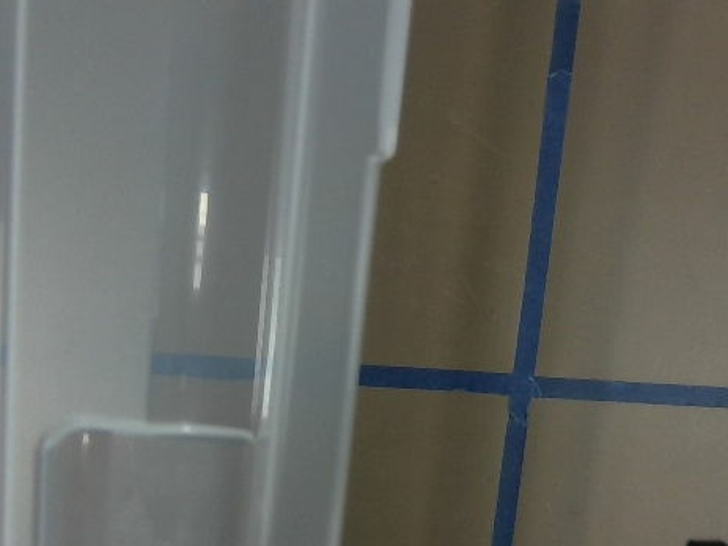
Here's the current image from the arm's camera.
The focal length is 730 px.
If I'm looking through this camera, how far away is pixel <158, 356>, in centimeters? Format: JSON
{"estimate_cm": 31.5}
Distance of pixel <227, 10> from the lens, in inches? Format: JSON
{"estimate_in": 11.7}
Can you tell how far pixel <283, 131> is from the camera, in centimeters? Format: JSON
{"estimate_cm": 30.4}
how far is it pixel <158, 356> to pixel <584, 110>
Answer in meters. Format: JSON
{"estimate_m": 0.209}
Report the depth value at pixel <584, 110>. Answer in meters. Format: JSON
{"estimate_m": 0.309}
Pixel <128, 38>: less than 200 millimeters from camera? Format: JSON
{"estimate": false}
